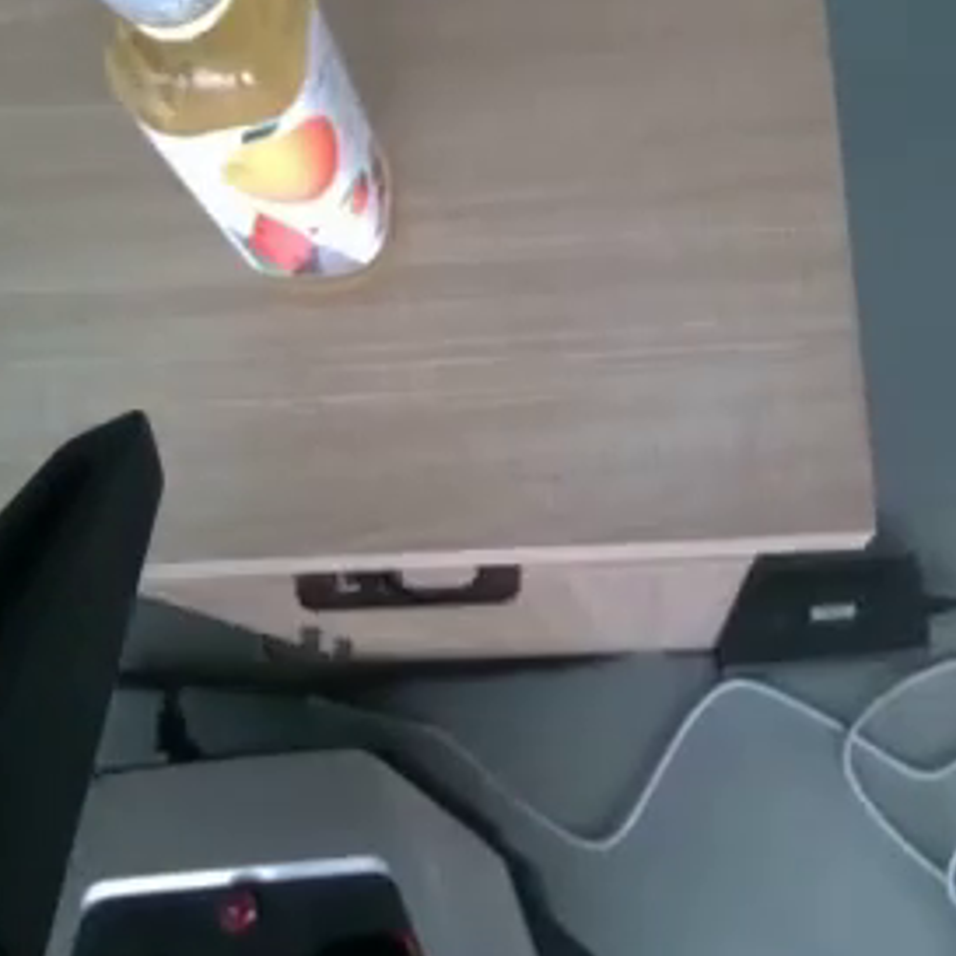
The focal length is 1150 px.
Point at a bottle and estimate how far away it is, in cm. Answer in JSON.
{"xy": [229, 82], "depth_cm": 33.1}
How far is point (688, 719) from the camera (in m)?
1.143
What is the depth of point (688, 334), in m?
0.455
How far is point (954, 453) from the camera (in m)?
1.149
